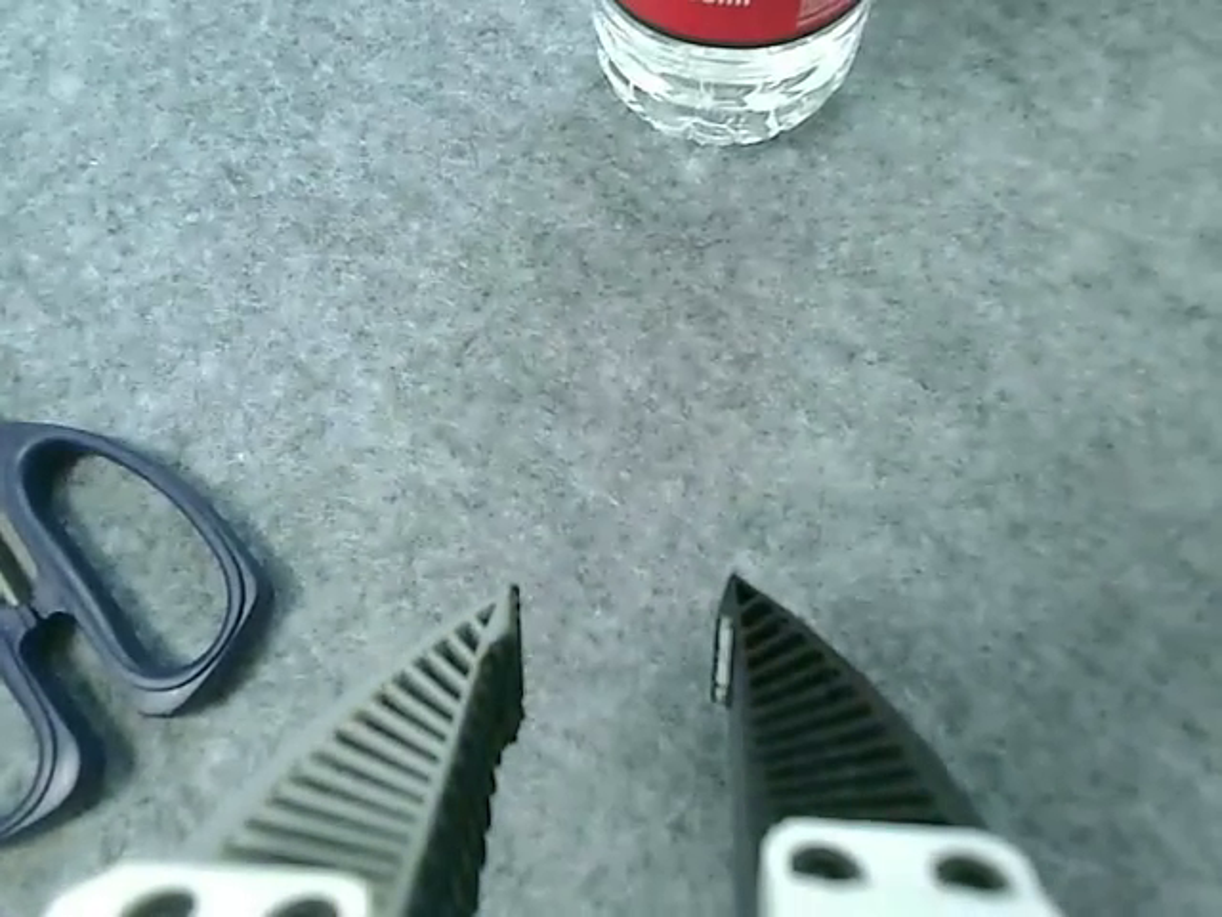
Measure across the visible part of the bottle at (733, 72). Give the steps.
Real size ≈ 5.1 cm
Opposite edges: (604, 72), (846, 72)
Size in the image = 846 - 604 = 242 px
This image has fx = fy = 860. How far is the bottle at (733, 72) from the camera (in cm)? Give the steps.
Depth = focal length · real size / size in the image = 860 · 5.1 / 242 = 18.1 cm
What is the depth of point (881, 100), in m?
0.192
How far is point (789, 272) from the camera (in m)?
0.183
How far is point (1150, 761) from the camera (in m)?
0.154
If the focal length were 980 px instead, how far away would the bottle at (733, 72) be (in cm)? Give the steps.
Depth = focal length · real size / size in the image = 980 · 5.1 / 242 = 20.7 cm
